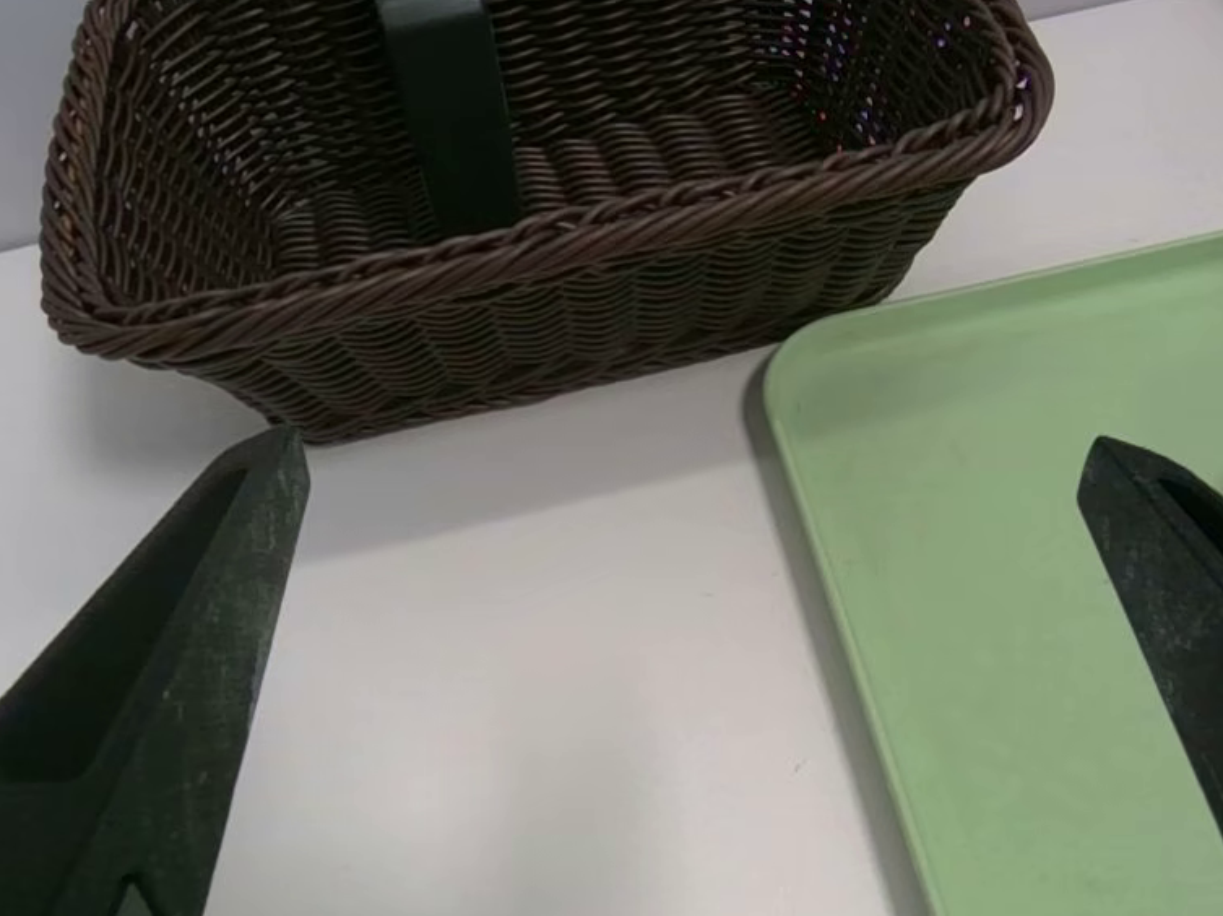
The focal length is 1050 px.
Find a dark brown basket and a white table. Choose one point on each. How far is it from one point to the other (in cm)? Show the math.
Dark brown basket: at (551, 281), depth ≈ 30.2 cm
White table: at (486, 746), depth ≈ 30.7 cm
Difference across the image ≈ 13.6 cm
Depth difference = 30.7 - 30.2 = 0.5 cm
Total distance = √(difference across the image² + depth difference²) = √(13.6² + 0.5²) = 13.6 cm
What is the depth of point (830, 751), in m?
0.29
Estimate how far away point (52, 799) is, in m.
0.07
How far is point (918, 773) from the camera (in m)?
0.28
